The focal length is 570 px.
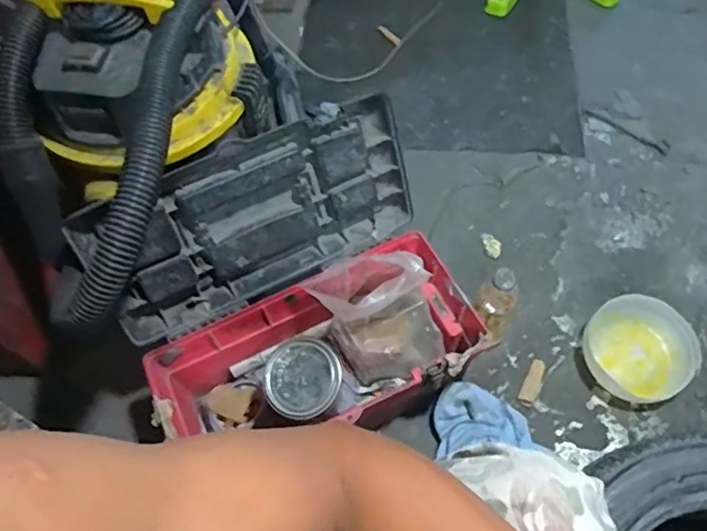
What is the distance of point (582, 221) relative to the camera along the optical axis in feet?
3.399

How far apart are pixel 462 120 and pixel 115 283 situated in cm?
84.4

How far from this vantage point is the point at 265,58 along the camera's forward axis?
45.26 inches

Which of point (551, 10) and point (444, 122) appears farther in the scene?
point (551, 10)

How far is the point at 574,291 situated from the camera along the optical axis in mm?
977

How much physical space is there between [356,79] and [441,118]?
8.77 inches

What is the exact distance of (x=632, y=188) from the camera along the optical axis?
108.2cm

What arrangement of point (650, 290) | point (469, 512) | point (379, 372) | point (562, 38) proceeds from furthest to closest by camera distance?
point (562, 38)
point (650, 290)
point (379, 372)
point (469, 512)

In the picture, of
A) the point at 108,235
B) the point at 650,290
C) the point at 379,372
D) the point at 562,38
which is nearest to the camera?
the point at 108,235

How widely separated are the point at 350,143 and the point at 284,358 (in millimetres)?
298

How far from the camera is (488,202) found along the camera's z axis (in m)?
1.066

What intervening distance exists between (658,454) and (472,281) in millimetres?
418

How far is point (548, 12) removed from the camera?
1.354m

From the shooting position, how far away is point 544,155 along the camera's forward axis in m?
1.121

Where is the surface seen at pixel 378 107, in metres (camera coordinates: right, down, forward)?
(0.034, -0.212, 0.771)

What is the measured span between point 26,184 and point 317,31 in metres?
0.846

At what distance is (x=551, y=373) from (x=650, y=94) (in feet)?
2.241

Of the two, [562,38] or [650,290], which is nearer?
[650,290]

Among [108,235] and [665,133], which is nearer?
[108,235]

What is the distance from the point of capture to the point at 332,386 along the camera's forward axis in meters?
0.755

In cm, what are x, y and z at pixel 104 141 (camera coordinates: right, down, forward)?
(-29.9, -14.9, 69.1)

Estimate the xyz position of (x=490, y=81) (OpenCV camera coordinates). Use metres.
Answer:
(0.294, -0.395, 1.235)

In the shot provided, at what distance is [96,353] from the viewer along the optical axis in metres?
0.941
